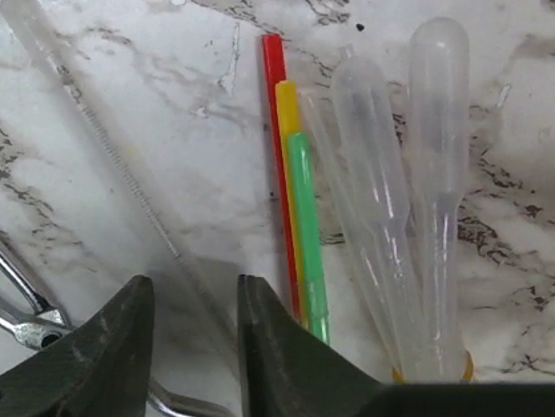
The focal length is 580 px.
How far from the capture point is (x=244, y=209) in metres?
0.15

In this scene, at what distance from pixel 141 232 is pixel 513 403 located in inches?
4.78

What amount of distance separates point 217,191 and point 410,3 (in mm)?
68

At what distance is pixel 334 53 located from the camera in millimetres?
148

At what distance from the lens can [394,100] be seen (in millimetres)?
153

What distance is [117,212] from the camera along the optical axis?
0.471ft

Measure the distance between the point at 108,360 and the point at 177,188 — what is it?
0.07 m

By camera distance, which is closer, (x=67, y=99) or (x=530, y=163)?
(x=67, y=99)

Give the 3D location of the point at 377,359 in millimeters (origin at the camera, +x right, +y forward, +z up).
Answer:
(28, 169, -44)

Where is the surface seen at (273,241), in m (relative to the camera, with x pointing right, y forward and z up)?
(-0.001, 0.155, -0.009)

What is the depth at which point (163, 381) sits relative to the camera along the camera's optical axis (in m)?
0.16

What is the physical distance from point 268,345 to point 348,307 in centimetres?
7.1

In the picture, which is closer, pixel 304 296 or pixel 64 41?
pixel 64 41

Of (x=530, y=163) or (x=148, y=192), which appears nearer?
(x=148, y=192)

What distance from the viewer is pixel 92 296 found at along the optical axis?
0.482 ft

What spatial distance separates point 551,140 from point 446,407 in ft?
0.49

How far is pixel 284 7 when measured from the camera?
142 millimetres

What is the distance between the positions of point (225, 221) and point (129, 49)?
0.05 m

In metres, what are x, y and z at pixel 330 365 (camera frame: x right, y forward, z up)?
(0.008, 0.088, -0.024)

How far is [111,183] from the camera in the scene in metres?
0.14

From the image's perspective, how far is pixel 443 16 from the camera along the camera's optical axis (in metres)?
0.15
